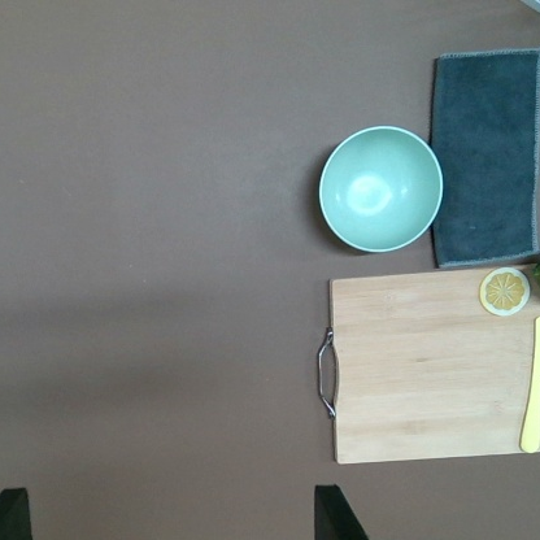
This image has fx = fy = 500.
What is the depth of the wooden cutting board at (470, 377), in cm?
63.9
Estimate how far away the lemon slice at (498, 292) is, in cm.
59.2
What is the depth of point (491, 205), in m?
0.588
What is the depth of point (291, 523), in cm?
66.4
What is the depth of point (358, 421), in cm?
62.9
